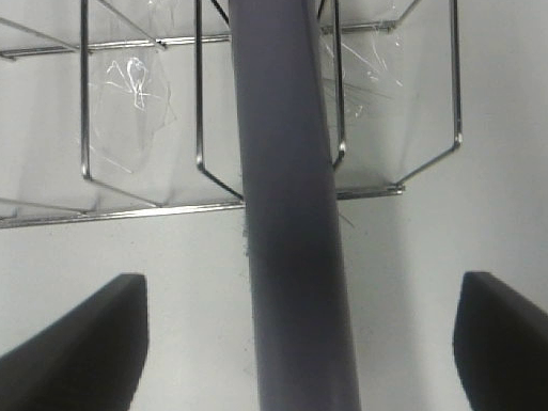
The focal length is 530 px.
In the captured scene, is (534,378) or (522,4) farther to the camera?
(522,4)

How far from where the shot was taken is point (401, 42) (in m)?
0.26

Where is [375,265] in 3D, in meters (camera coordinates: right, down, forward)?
(0.049, 0.029, 0.256)

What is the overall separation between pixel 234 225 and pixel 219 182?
2.2cm

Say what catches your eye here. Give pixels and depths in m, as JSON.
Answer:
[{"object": "brush handle", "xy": [285, 201], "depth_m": 0.160}]

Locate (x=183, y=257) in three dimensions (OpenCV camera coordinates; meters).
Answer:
(-0.043, 0.025, 0.260)

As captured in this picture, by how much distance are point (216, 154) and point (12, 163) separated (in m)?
0.10

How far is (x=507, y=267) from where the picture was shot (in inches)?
9.94

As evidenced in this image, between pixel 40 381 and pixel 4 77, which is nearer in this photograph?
pixel 40 381

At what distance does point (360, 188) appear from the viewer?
255 mm

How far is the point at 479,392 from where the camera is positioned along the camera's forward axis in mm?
108

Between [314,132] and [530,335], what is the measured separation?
0.295ft

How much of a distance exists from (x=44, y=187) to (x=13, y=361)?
0.643 ft

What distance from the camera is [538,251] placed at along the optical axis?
25.2cm

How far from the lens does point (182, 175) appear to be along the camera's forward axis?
10.26 inches

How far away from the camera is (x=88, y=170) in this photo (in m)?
0.26

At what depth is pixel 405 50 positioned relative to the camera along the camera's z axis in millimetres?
255

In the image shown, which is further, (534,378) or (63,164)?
(63,164)
